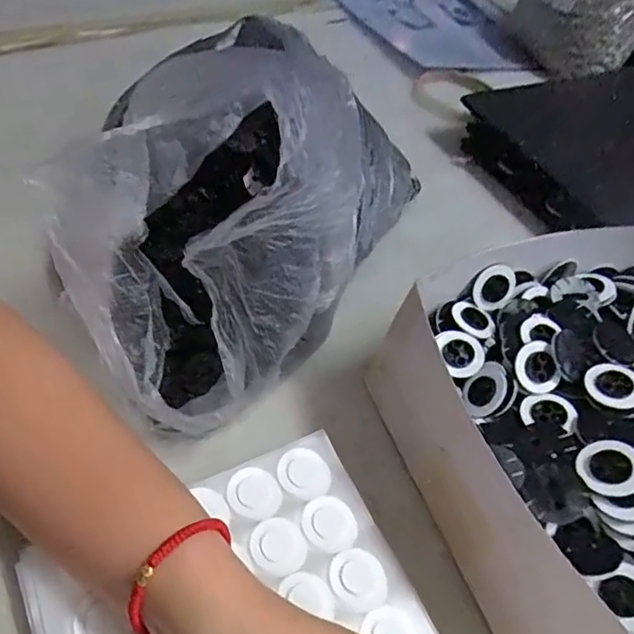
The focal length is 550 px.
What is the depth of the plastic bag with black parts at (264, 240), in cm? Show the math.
Edge pixels: (92, 341), (376, 120)
Actual size ≈ 19.4 cm
Size in pixels = √((376 - 92)² + (341 - 120)²) = 360 px
Distance from the camera = focal length × actual size / size in pixels = 550 × 19.4 / 360 = 29.6 cm
